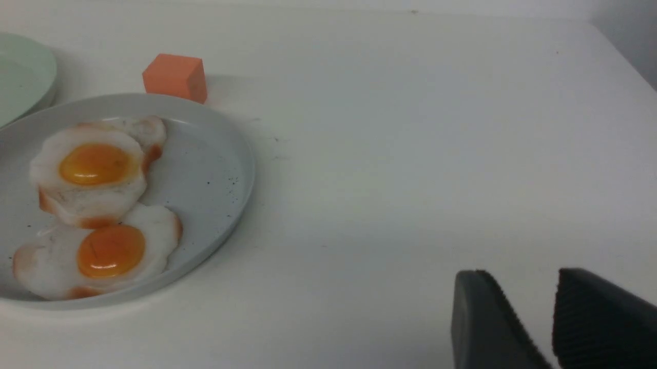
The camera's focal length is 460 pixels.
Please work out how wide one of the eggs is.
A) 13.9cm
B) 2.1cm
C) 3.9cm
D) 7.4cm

D)

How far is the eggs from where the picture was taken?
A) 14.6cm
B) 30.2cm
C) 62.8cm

B)

